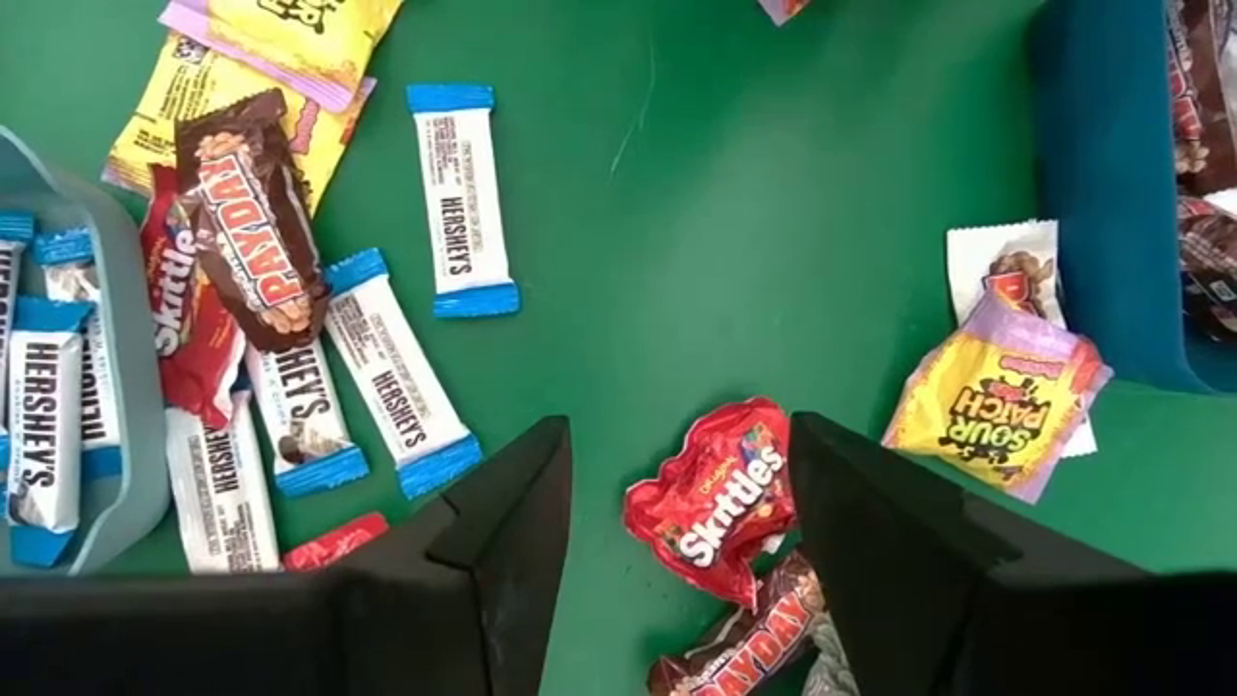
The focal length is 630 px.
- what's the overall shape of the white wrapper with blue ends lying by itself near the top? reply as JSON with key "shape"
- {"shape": "rectangular"}
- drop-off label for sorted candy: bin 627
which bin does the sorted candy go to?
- bin 627
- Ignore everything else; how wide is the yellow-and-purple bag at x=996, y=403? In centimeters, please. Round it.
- I'd say 6 cm.
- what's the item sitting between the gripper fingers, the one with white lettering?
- It's a pack of Skittles candy.
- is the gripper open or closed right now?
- The gripper is open.
